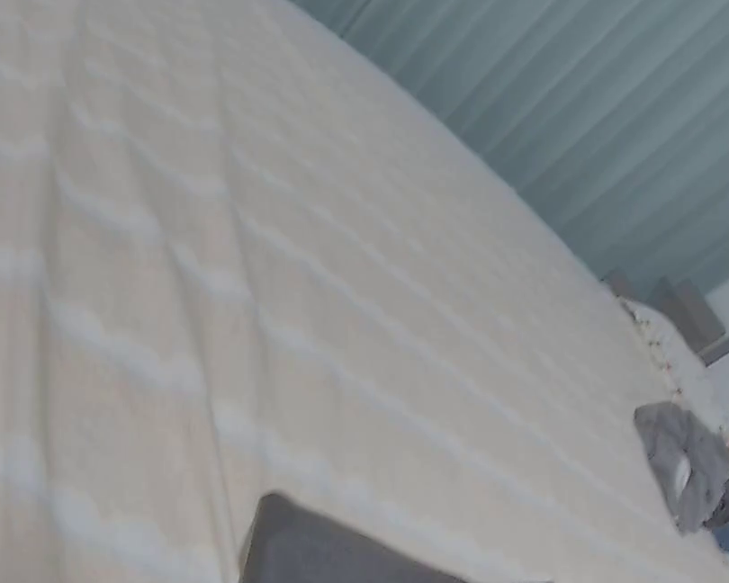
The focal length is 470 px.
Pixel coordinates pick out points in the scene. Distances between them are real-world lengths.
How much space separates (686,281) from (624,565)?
1810 mm

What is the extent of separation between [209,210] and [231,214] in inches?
0.65

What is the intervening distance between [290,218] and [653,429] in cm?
69.7

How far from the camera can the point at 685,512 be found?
0.588m

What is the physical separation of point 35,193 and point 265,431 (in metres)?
0.165

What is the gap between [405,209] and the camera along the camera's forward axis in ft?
1.771

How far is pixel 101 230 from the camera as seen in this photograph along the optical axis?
0.710 feet

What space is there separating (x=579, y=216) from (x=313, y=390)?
5.521 feet

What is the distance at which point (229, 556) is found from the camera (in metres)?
0.155

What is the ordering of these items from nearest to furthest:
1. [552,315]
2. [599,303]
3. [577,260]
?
[552,315]
[599,303]
[577,260]

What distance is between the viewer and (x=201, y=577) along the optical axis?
142 mm

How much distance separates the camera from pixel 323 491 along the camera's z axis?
0.685ft

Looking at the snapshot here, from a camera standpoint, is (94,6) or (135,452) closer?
(135,452)

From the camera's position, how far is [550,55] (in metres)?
1.396

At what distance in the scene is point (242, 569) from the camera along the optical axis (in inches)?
6.11

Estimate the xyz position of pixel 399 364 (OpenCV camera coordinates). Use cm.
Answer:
(2.5, 5.0, 32.5)

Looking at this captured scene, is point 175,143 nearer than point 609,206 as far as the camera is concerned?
Yes

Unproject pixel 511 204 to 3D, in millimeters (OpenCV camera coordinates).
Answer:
(335, -205, 1077)

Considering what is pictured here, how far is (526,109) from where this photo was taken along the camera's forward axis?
59.00 inches

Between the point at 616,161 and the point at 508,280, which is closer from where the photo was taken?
the point at 508,280

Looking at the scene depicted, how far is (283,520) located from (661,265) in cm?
201.8

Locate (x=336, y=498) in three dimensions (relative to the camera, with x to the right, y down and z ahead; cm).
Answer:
(-1.3, 10.0, 21.1)

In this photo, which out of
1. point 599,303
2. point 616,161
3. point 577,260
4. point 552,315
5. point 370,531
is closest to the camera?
point 370,531
